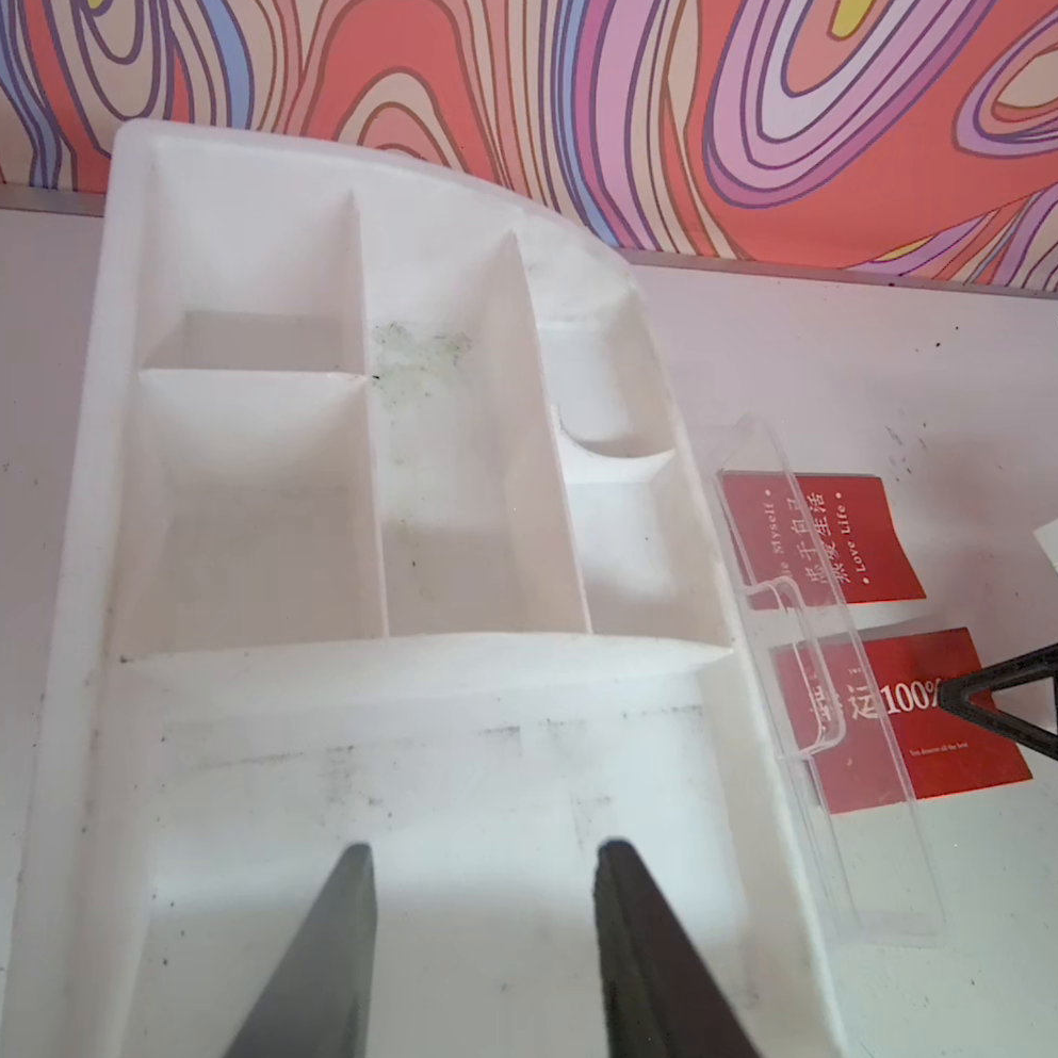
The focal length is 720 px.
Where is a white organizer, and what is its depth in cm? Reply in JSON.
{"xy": [436, 418], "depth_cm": 23.3}
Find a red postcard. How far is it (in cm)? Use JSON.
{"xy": [955, 760], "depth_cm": 46.9}
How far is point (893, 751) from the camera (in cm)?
45.5
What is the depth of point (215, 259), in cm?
21.1
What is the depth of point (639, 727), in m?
0.208
